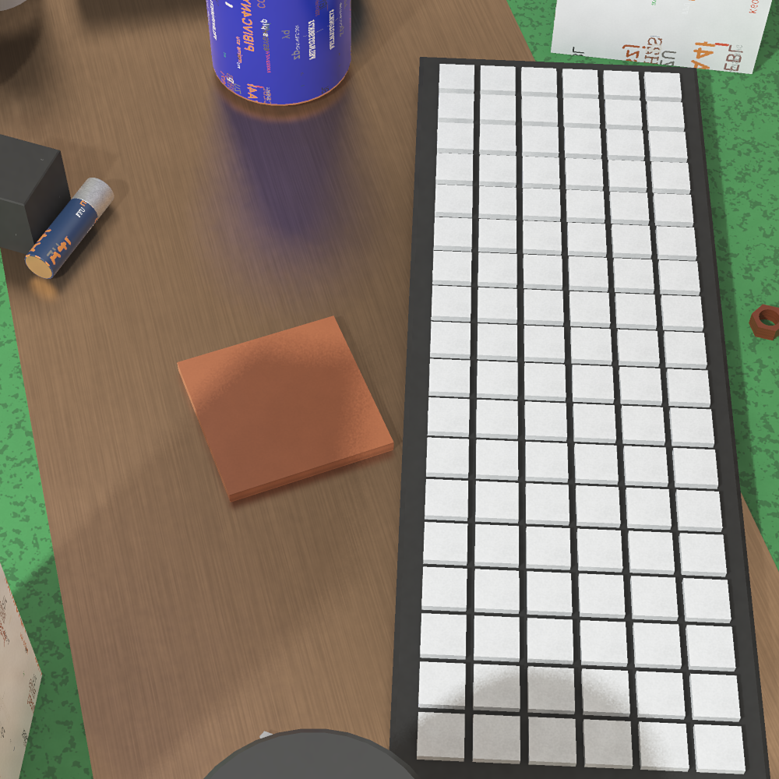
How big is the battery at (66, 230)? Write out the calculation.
Real span ≈ 5.2 cm
Opposite edges: (34, 272), (105, 183)
Span in the image = √((105 - 34)² + (272 - 183)²) = 114 px
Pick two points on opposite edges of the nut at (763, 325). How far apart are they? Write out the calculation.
Real span ≈ 1.5 cm
Opposite edges: (763, 304), (763, 338)
Span in the image = 338 - 304 = 34 px
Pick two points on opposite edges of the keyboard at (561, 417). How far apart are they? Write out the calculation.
Real span ≈ 12.9 cm
Opposite edges: (403, 417), (732, 417)
Span in the image = 732 - 403 = 329 px
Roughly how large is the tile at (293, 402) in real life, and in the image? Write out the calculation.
Real span ≈ 6.9 cm
Opposite edges: (202, 432), (364, 380)
Span in the image = √((364 - 202)² + (432 - 380)²) = 170 px
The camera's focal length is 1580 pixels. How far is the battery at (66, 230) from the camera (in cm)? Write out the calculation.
Distance from the camera = focal length · real span / span in the image = 1580 · 5.2 / 114 = 72.1 cm
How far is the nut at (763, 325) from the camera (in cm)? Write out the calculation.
Distance from the camera = focal length · real span / span in the image = 1580 · 1.5 / 34 = 69.7 cm
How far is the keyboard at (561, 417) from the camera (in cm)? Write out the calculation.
Distance from the camera = focal length · real span / span in the image = 1580 · 12.9 / 329 = 62.0 cm
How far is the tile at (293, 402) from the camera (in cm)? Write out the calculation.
Distance from the camera = focal length · real span / span in the image = 1580 · 6.9 / 170 = 64.1 cm
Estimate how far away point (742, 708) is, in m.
0.548
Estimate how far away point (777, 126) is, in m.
0.735
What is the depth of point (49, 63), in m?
0.752
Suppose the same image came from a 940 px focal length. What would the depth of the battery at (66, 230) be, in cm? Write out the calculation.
Distance from the camera = focal length · real span / span in the image = 940 · 5.2 / 114 = 42.9 cm
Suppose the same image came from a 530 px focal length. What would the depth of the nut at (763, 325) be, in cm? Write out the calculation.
Distance from the camera = focal length · real span / span in the image = 530 · 1.5 / 34 = 23.4 cm
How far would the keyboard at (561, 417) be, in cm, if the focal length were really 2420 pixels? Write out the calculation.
Distance from the camera = focal length · real span / span in the image = 2420 · 12.9 / 329 = 94.9 cm
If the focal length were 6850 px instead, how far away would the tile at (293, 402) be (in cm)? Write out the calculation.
Distance from the camera = focal length · real span / span in the image = 6850 · 6.9 / 170 = 278.0 cm
